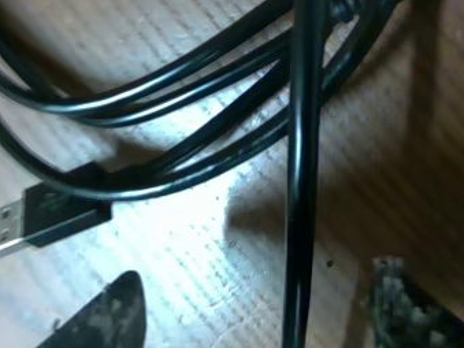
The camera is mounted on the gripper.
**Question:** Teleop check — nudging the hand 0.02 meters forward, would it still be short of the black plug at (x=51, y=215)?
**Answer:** Yes.

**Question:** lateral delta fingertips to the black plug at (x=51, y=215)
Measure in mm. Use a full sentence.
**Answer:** The arm's lateral step to align the jaws with the black plug at (x=51, y=215) is 55 millimeters left.

